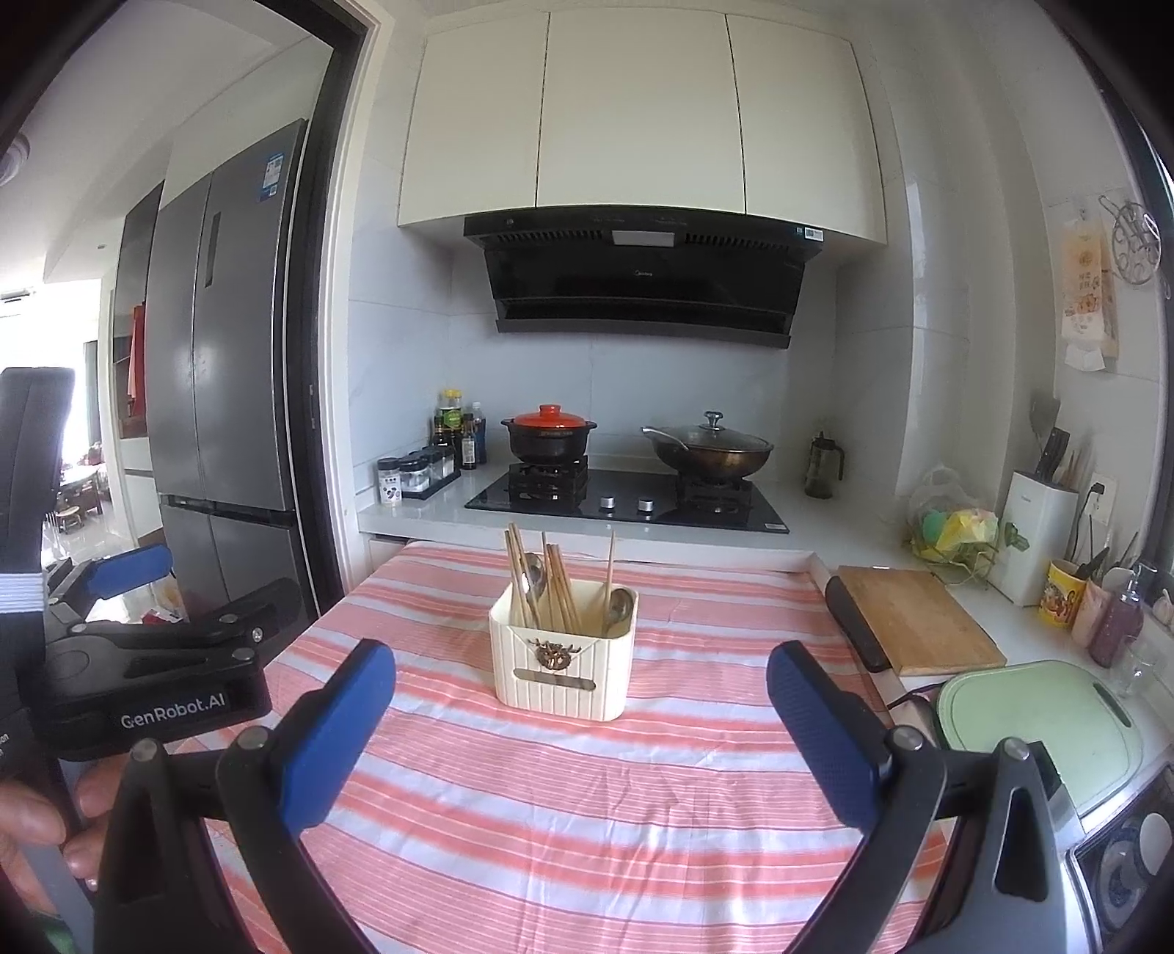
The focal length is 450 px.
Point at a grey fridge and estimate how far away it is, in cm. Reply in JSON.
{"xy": [213, 336], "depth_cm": 85.5}
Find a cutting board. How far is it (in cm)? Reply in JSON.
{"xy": [919, 624], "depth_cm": 51.9}
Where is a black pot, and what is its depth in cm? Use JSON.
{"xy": [548, 439], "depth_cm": 110.6}
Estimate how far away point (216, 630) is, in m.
0.102
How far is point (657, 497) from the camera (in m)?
1.144
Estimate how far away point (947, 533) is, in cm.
67.7
